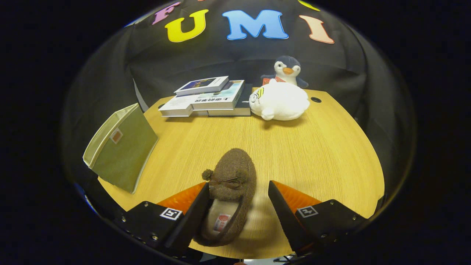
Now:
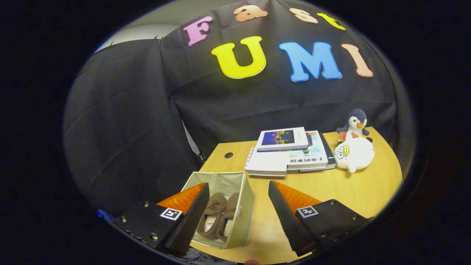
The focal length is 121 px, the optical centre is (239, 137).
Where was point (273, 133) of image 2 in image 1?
[197, 81]
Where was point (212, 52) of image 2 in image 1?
[165, 26]
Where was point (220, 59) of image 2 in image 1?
[169, 30]
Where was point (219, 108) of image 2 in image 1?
[162, 68]
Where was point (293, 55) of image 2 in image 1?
[233, 20]
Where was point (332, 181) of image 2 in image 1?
[240, 129]
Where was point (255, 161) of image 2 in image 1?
[169, 103]
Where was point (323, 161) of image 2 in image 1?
[227, 100]
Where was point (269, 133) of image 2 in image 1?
[194, 82]
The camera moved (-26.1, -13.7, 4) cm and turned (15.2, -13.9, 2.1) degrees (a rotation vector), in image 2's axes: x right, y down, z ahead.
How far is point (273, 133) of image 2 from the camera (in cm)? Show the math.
Match in image 1: (197, 81)
Lens distortion: too large to triangulate
Depth by eye ≈ 61.1 cm
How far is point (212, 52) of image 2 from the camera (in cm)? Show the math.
Match in image 1: (165, 26)
Lens distortion: too large to triangulate
Depth by eye ≈ 58.5 cm
